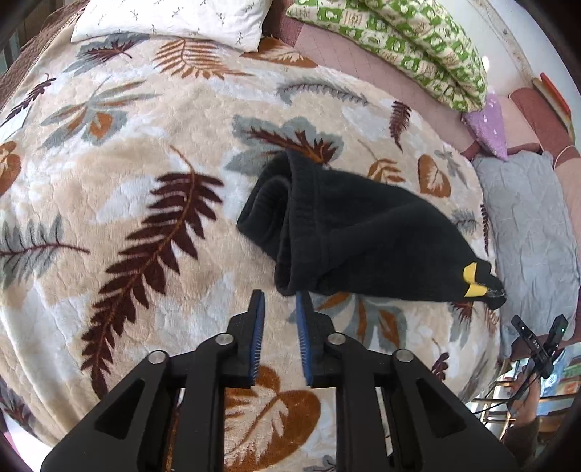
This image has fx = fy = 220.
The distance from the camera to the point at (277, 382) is 15.5cm.
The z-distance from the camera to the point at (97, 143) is 15.5cm.
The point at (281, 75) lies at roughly 30.0cm from the camera.
